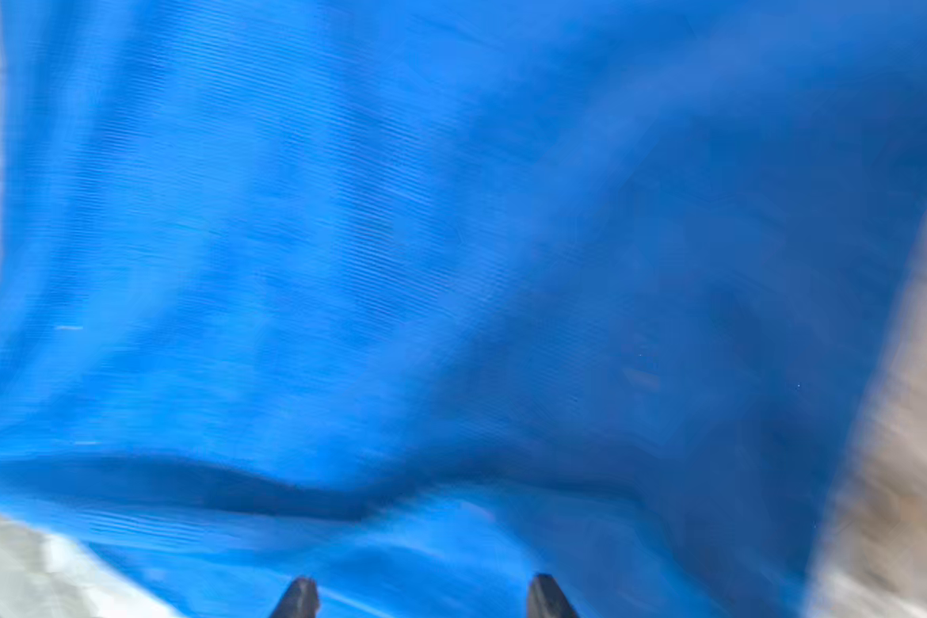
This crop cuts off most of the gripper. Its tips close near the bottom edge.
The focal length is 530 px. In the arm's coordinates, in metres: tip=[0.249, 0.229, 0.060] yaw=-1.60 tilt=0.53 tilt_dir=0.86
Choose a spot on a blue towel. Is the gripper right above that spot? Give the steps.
Blue towel: pixel (485, 139)
Going straight down, the gripper lands at: (486, 496)
Offset right in the image: about 0.000 m
Offset up in the image: about 0.080 m
Image right, in the arm's axes = (cos(yaw), sin(yaw)) = (cos(-1.60), sin(-1.60)) = (-0.029, -1.000)
Image up, in the arm's axes = (-sin(yaw), cos(yaw)) = (1.000, -0.029)
Move = offset right * image right + offset up * image up = 0.000 * (-0.029, -1.000) + 0.080 * (1.000, -0.029) = (0.080, -0.002) m
Goal = tip + move = (0.249, 0.229) + (0.080, -0.002) = (0.329, 0.227) m
Distance to move = sqrt(0.080^2 + (-0.002)^2) = 0.080 m
Lined up (within 0.02 m)? 0.080 >= 0.02, so no
